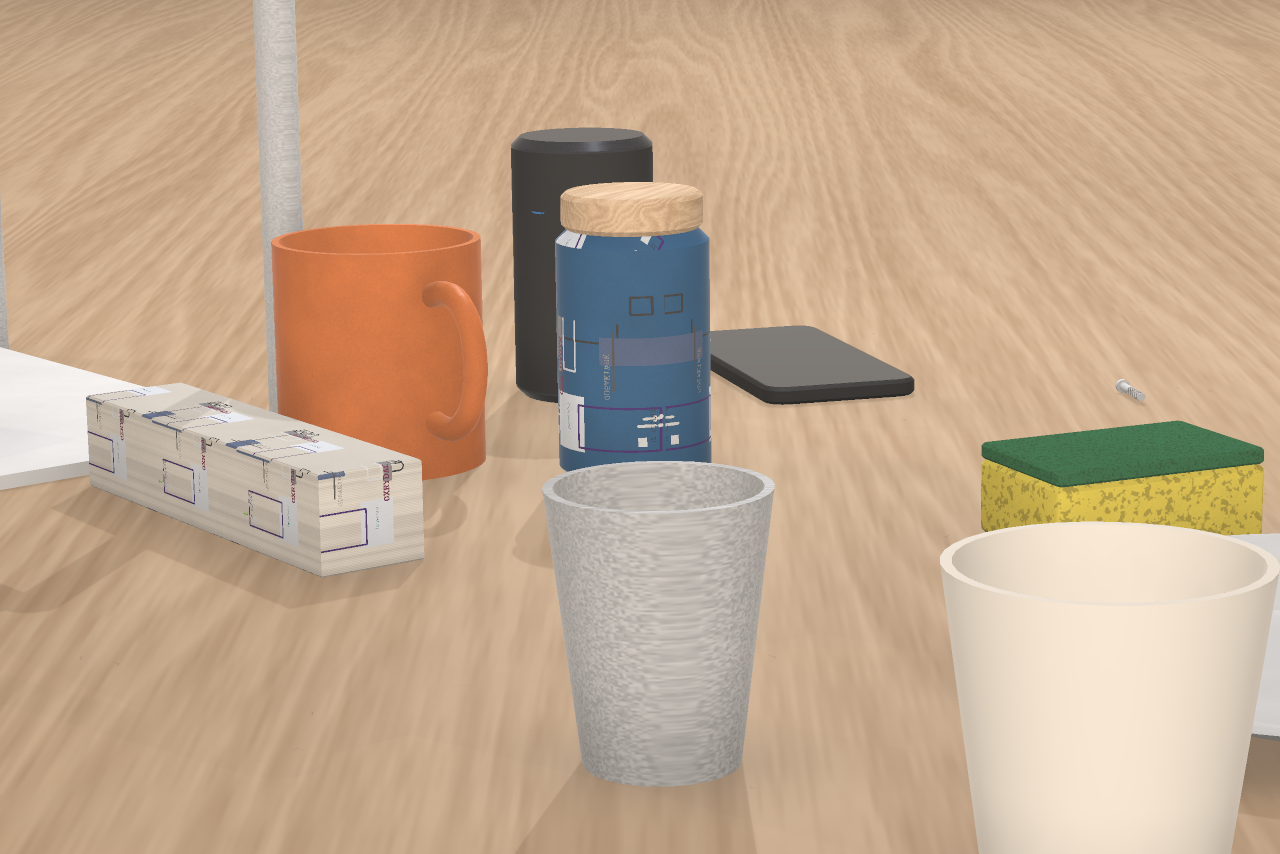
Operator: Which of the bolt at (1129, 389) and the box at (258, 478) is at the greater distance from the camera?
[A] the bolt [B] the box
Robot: A
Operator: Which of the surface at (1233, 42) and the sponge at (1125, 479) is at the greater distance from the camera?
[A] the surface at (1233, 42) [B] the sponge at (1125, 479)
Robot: A
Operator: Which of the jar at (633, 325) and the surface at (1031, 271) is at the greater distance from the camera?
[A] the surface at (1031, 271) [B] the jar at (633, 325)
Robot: A
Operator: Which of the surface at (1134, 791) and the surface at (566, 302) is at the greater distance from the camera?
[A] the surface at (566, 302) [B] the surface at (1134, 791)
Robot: A
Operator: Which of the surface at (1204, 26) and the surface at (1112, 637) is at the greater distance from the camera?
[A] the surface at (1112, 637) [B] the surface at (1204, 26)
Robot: B
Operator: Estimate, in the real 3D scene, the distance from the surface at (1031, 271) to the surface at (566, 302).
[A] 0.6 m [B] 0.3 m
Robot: A
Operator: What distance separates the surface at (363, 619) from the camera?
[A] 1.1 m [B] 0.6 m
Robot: A
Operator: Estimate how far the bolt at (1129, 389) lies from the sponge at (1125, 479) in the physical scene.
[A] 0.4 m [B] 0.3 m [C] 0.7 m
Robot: B
